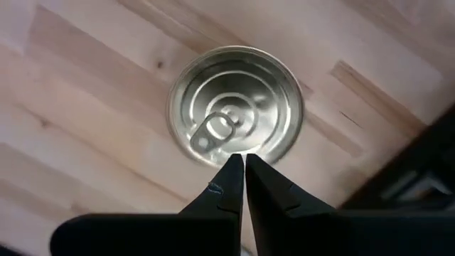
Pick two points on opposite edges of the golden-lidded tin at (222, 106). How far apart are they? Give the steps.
True span ≈ 10.3 cm
Opposite edges: (167, 110), (303, 101)
Span in the image = √((303 − 167)² + (110 − 101)²) = 136 px
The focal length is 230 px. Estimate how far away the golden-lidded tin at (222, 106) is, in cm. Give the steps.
Depth = focal length × true span ÷ span in the image = 230 × 10.3 ÷ 136 = 17.4 cm
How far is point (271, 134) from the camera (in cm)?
17.5
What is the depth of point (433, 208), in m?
0.179
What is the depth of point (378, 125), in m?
0.180
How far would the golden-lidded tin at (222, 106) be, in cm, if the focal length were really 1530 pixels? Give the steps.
Depth = focal length × true span ÷ span in the image = 1530 × 10.3 ÷ 136 = 115.9 cm
